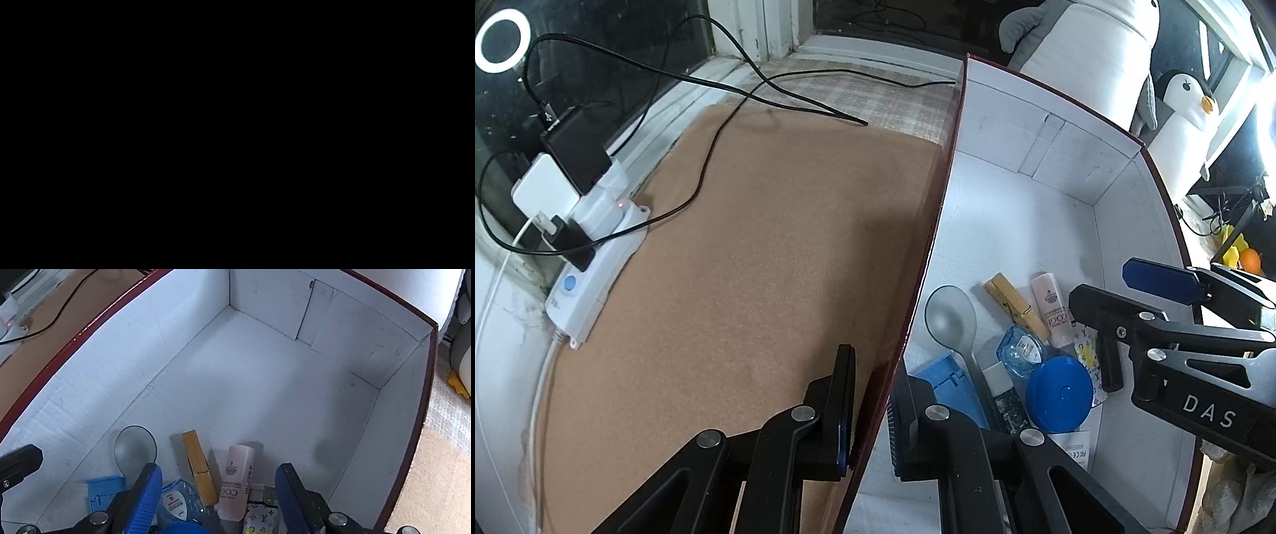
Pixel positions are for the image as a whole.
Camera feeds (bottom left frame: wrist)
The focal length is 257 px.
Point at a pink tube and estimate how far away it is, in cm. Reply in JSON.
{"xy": [237, 482], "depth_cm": 17.3}
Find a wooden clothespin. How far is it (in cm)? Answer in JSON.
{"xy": [198, 467], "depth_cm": 18.5}
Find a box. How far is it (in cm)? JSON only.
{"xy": [299, 405], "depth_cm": 21.7}
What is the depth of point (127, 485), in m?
0.186
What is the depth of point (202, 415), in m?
0.216
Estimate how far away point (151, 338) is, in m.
0.195
